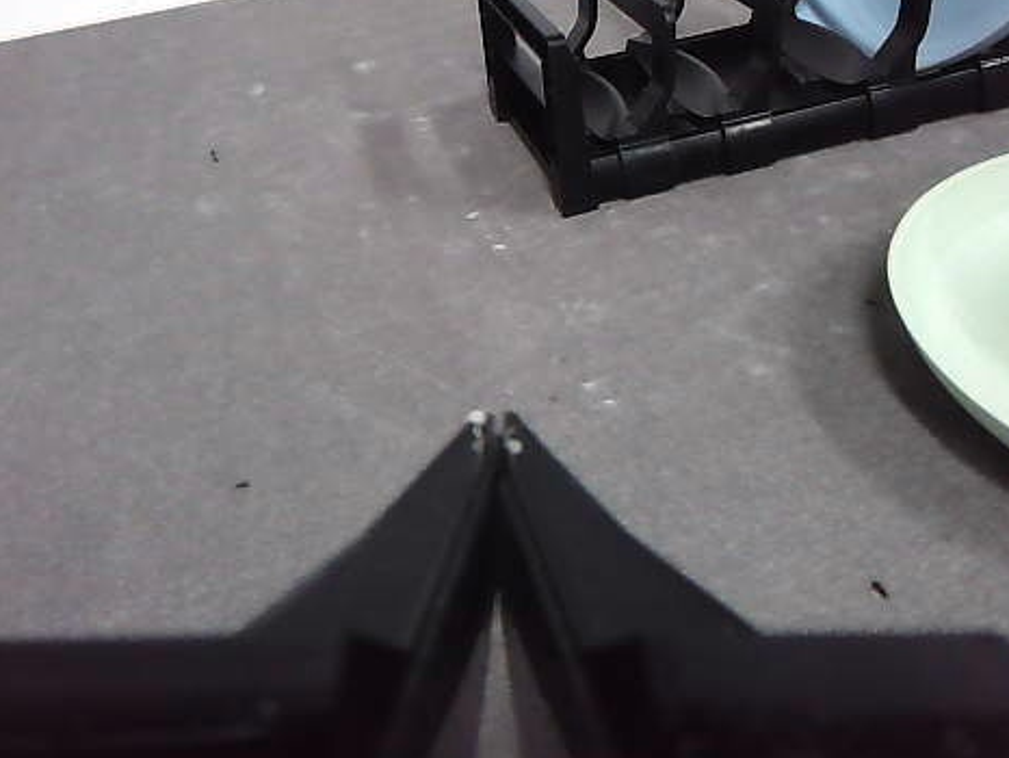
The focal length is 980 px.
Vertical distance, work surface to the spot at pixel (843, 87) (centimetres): 1.8
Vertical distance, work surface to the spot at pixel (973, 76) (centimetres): 1.9
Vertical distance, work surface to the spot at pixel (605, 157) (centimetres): 1.9
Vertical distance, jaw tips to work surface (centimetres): 12.1
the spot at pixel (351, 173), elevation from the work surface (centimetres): 0.0
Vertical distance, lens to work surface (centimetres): 21.5
